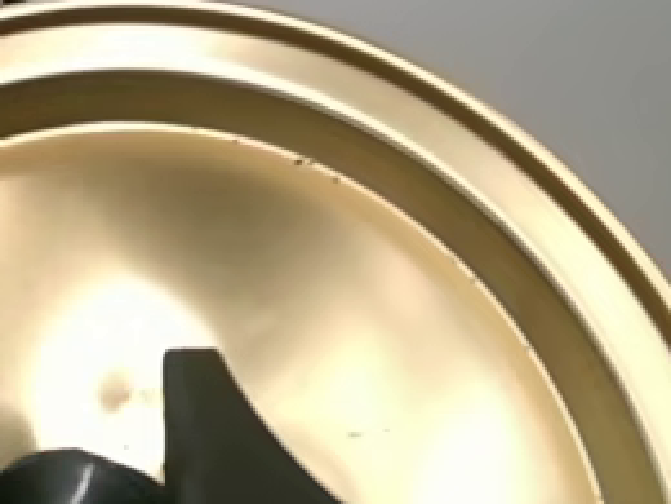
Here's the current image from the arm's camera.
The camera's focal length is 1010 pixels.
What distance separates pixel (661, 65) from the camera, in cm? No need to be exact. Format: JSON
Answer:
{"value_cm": 59}
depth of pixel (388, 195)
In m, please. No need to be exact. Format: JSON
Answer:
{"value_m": 0.16}
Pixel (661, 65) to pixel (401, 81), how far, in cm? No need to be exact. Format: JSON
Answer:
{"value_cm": 47}
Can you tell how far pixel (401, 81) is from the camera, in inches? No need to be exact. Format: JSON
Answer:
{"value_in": 6}
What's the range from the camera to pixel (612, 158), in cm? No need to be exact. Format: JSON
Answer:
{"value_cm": 63}
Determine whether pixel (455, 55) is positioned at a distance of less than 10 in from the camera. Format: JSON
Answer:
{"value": false}
